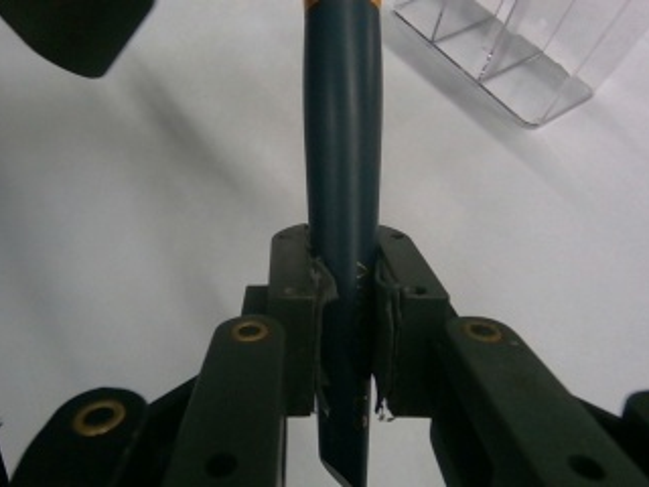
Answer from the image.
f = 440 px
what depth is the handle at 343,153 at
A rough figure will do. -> 0.08 m
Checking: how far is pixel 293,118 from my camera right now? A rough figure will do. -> 0.25 m
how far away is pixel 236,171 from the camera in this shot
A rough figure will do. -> 0.22 m
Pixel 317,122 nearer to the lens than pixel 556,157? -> yes
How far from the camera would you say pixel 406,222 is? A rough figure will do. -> 0.22 m
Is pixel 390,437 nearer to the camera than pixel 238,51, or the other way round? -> pixel 390,437
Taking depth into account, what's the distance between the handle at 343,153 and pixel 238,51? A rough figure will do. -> 0.22 m
